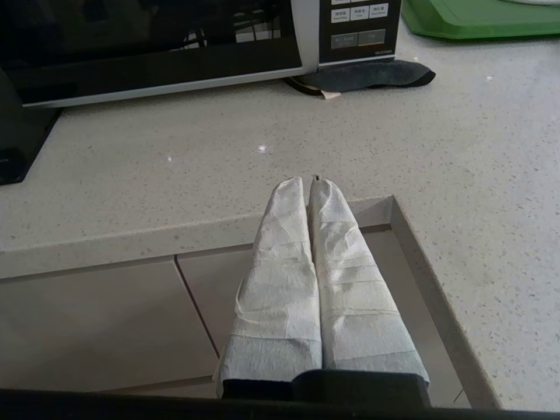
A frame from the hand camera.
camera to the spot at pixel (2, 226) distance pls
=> ~0.352 m
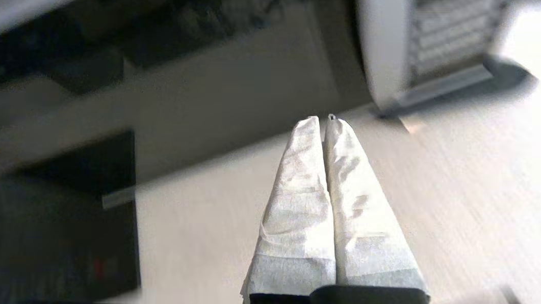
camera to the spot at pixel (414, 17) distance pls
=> ~0.243 m
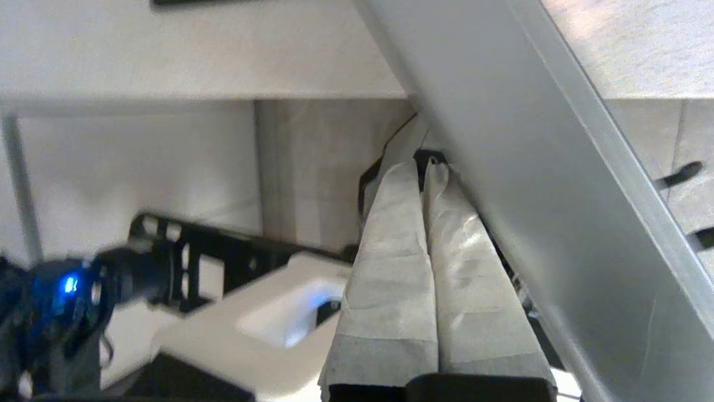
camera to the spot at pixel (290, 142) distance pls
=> ~1.349 m
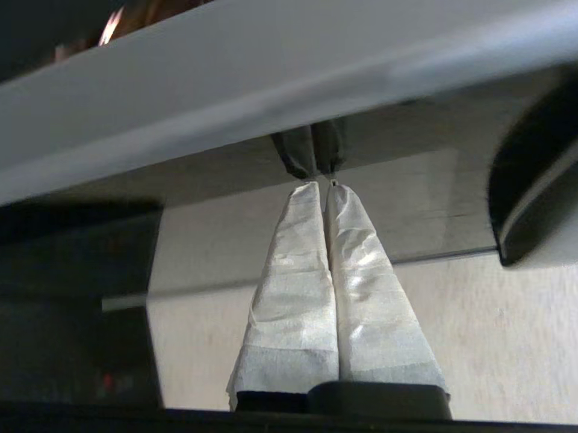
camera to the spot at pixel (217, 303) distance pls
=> ~0.366 m
